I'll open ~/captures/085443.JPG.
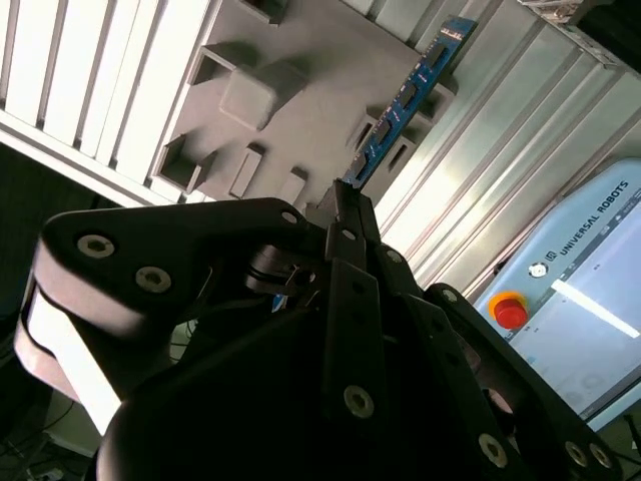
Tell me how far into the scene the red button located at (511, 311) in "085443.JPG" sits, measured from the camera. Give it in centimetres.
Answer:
38.0 centimetres
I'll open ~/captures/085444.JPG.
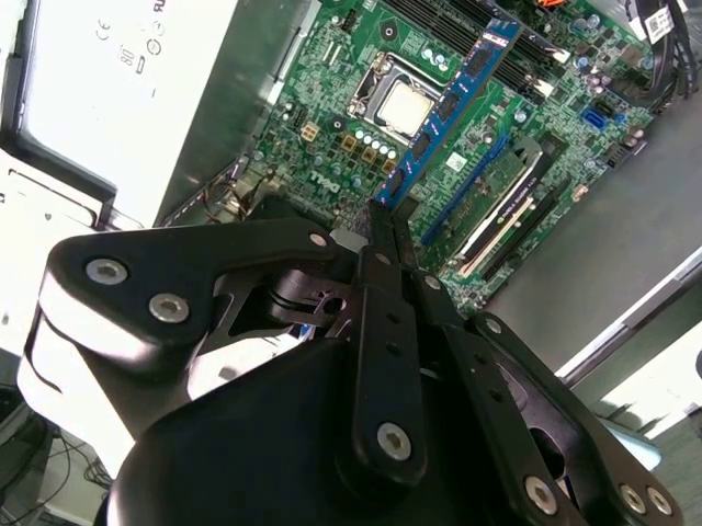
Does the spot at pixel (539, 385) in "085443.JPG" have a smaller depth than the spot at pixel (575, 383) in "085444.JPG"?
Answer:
yes
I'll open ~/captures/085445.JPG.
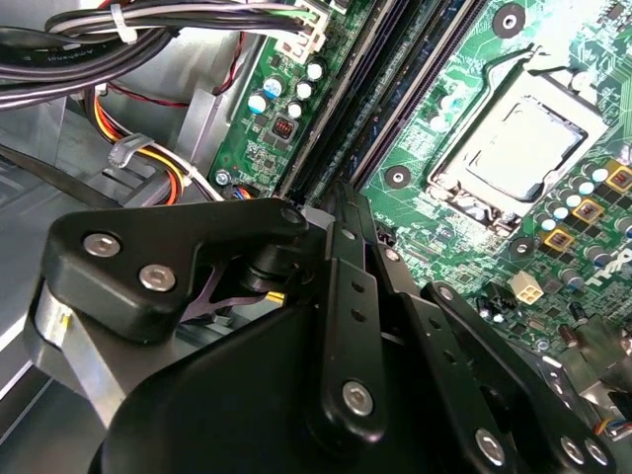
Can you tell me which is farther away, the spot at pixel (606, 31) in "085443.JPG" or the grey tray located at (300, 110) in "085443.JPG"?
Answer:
the grey tray located at (300, 110) in "085443.JPG"
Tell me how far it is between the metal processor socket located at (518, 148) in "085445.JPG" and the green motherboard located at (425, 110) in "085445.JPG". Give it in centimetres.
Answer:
4.4 centimetres
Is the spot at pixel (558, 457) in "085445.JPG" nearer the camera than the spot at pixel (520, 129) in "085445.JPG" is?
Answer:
yes
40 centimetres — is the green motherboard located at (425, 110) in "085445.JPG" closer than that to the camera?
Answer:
yes
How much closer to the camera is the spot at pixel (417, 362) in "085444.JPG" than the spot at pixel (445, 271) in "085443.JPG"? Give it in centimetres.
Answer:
34.5 centimetres
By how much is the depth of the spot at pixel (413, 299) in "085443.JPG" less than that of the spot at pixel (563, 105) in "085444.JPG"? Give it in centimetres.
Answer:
21.1 centimetres
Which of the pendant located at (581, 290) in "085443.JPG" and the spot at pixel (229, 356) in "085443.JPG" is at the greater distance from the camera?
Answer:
the pendant located at (581, 290) in "085443.JPG"
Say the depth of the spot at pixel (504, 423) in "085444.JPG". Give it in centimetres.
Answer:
7.7 centimetres
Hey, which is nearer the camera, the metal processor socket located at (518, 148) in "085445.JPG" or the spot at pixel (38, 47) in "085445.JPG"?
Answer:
the spot at pixel (38, 47) in "085445.JPG"
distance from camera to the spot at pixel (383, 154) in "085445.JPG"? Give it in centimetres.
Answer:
17.8 centimetres
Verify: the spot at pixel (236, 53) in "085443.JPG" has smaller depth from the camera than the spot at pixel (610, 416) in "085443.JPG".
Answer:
yes
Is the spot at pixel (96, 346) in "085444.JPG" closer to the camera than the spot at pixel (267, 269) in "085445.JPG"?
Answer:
yes
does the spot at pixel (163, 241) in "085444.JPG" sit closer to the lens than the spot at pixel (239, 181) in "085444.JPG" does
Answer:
yes
